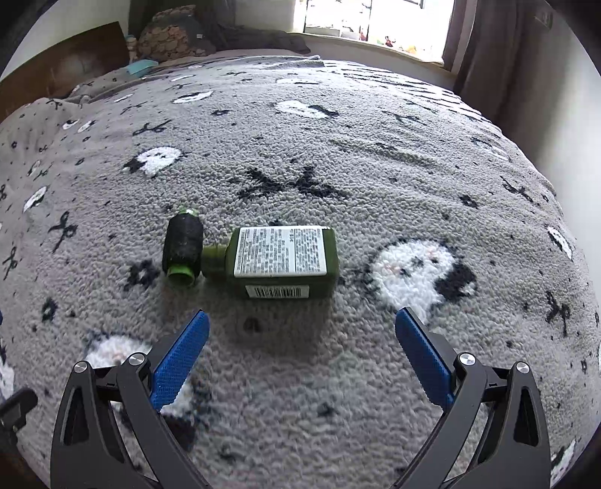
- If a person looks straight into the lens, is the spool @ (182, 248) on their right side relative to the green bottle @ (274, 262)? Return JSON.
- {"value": "yes"}
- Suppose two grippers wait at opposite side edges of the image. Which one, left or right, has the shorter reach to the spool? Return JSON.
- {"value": "left"}
